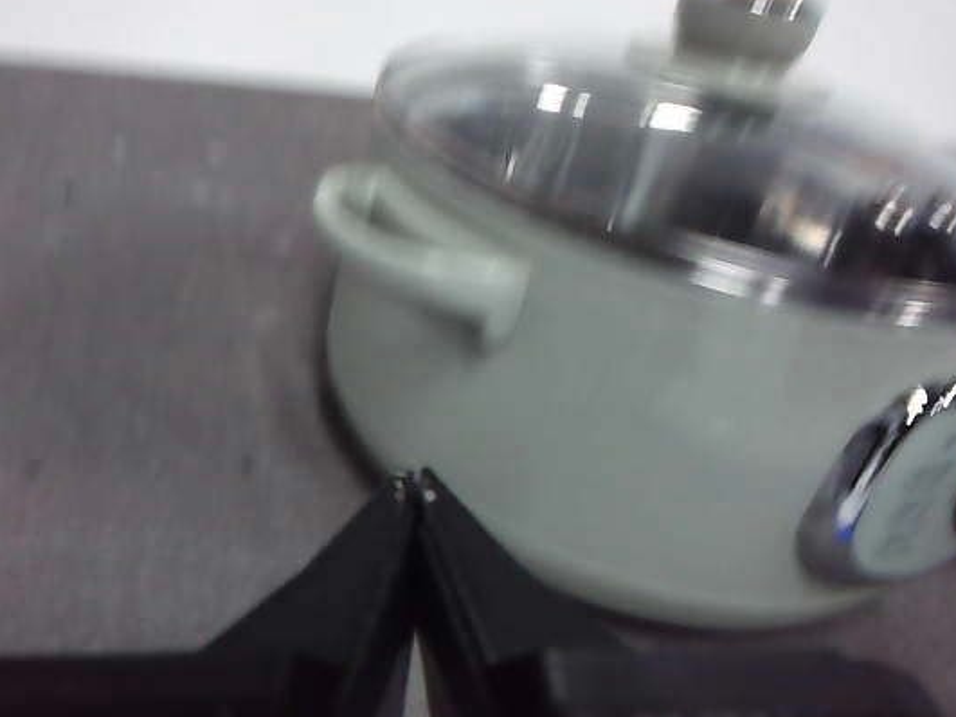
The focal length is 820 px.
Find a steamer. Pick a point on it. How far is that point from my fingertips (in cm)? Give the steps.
Where the fingertips would meet: pixel (412, 495), depth ≈ 13.3 cm
Steamer: pixel (634, 420), depth ≈ 21.5 cm
Ahead = object depth − fingertip depth = 21.5 − 13.3 = 8.2 cm
Right of the fingertips ≈ 5.8 cm
Down from the fingertips ≈ -0.3 cm
Distance = √(ahead² + right² + down²) = √(8.2² + 5.8² + (-0.3)²) = 10.0 cm
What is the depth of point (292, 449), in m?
0.324
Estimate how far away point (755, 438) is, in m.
0.209
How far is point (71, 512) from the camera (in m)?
0.276
